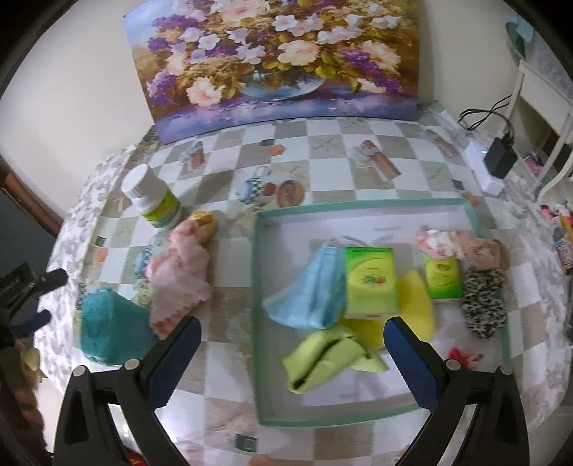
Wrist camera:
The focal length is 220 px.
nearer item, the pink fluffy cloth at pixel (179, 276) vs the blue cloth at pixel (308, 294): blue cloth
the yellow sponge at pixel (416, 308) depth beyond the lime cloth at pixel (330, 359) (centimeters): 3.5
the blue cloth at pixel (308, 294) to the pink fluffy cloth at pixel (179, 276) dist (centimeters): 14.7
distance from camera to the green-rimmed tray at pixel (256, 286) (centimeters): 22.8
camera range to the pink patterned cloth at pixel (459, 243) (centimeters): 18.1
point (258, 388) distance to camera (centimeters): 18.2
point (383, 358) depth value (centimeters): 19.3
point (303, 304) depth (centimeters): 17.7
